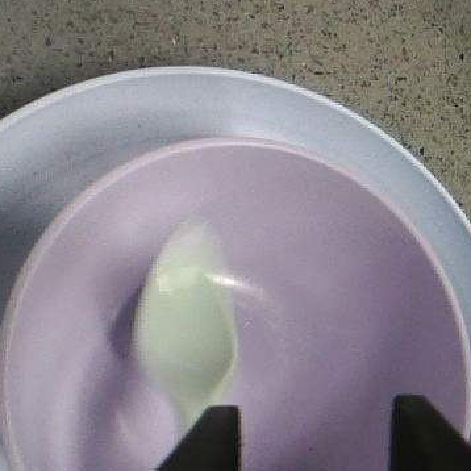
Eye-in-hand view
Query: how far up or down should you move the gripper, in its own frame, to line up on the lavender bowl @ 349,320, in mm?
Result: down: 26 mm
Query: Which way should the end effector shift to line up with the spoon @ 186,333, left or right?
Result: left
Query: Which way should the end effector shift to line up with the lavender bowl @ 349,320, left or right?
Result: right
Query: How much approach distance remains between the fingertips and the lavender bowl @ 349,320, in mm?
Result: 107 mm
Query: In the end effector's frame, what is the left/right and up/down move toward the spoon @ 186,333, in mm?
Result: left: 44 mm / down: 28 mm
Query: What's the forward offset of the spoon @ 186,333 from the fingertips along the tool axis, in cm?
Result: 10.1 cm
